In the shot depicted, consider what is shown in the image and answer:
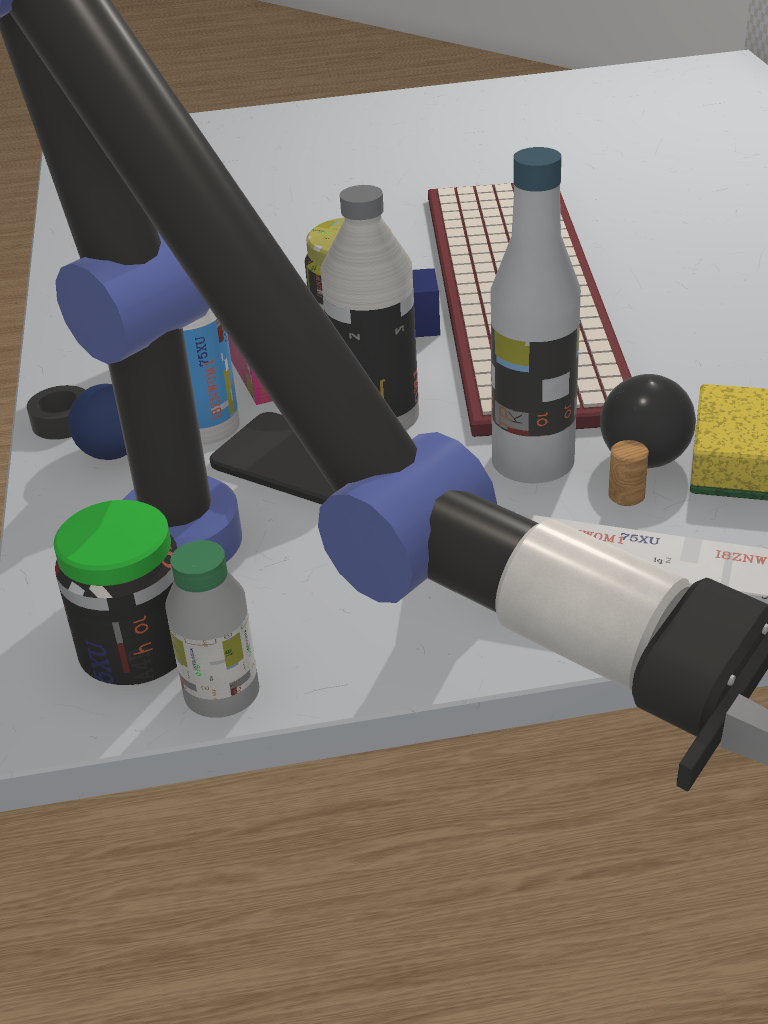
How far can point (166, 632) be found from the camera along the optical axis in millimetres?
784

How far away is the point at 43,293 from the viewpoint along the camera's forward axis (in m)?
1.226

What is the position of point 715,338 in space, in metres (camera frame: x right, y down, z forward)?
(0.273, -0.143, 1.092)

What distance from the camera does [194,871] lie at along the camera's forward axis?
155.1 centimetres

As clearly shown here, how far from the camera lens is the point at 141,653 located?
2.561 ft

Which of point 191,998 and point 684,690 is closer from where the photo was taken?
point 684,690

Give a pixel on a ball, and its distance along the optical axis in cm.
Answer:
(97,423), 96.0 cm

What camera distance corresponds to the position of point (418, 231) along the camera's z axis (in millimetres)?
1287

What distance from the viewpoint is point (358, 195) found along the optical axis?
3.008 feet

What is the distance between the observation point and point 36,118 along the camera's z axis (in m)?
0.729

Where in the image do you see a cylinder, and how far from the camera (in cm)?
[628,472], 89.8 cm

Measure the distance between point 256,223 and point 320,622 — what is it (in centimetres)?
27.1

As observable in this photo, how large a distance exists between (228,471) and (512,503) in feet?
0.688

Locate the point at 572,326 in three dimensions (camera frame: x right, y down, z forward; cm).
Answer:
(12.5, -12.3, 88.0)

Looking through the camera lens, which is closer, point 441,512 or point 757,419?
point 441,512

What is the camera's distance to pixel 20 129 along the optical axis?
354.5 cm

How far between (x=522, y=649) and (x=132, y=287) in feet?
1.036

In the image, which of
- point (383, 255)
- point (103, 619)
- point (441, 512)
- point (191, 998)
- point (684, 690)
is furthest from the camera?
point (191, 998)

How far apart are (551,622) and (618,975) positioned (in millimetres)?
929
